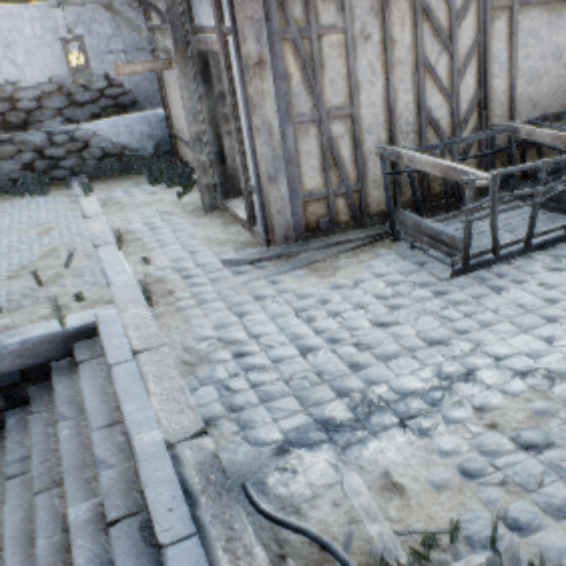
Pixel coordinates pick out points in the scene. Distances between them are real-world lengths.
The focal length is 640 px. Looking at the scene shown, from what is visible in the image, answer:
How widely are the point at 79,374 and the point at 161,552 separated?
8.84ft

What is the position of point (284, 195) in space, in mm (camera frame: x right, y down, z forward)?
(55, -994, 7385)

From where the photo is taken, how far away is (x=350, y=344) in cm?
543

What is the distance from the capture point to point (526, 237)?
6455mm

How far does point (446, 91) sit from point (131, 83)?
6.81 meters

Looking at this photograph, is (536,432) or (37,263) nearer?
(536,432)

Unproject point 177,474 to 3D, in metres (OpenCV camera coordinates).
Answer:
(-0.63, 1.20, 4.15)

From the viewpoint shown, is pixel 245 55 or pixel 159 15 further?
pixel 159 15

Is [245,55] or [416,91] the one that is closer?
[245,55]

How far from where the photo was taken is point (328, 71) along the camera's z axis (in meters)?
7.08

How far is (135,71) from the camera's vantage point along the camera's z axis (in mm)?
8974

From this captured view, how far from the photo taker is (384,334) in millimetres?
5499

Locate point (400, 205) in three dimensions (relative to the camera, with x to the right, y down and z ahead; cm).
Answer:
(151, -97, 793)

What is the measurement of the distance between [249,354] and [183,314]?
46.2 inches

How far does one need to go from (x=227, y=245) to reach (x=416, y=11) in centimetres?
353

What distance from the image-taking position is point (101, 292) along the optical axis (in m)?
7.24

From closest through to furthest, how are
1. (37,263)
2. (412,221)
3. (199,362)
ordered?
(199,362) → (412,221) → (37,263)

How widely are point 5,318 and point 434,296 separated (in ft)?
14.2

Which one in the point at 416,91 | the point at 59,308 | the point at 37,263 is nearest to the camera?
the point at 59,308

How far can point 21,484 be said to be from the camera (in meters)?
5.60

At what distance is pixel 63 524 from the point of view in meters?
4.79

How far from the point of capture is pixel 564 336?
16.5 feet

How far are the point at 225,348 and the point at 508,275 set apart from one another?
9.41 ft
